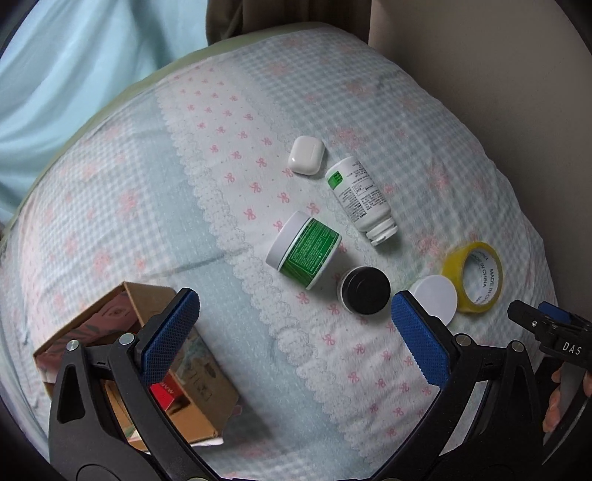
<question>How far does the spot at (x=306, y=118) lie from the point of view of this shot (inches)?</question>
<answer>About 12.9in</answer>
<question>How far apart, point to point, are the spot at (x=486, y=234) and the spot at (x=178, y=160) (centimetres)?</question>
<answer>About 50.3cm</answer>
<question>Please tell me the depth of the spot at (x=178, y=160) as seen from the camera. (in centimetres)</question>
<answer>About 30.6cm</answer>
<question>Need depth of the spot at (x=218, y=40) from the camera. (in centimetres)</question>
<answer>About 45.3cm</answer>
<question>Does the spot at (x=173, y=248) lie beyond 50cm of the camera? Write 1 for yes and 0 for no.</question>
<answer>0</answer>
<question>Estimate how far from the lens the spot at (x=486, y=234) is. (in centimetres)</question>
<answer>About 27.3cm</answer>
